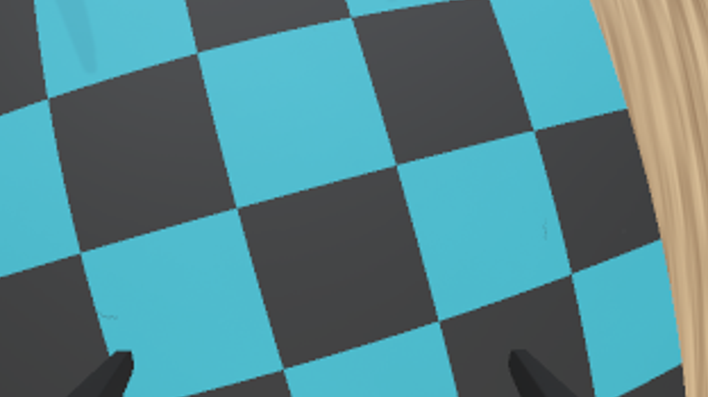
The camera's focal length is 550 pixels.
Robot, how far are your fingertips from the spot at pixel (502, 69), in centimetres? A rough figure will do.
About 9 centimetres.
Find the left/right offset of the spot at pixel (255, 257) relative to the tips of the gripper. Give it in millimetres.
About 16 millimetres left.
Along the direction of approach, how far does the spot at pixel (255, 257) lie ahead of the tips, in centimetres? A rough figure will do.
About 4 centimetres, forward only.
